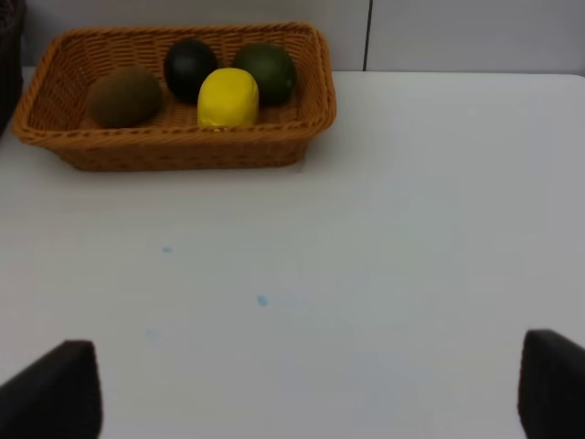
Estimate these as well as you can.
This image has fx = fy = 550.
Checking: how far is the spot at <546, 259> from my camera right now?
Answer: about 465 mm
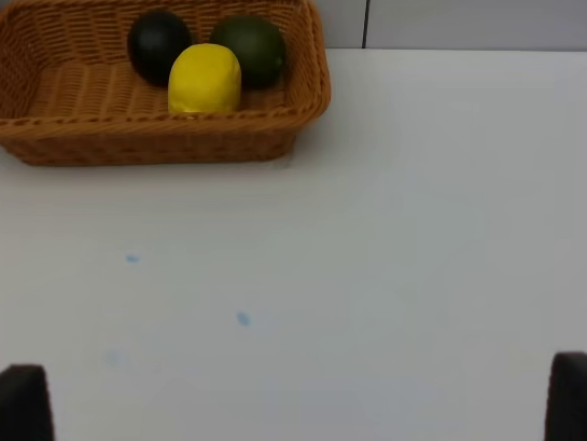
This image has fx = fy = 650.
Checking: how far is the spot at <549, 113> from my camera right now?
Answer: about 596 mm
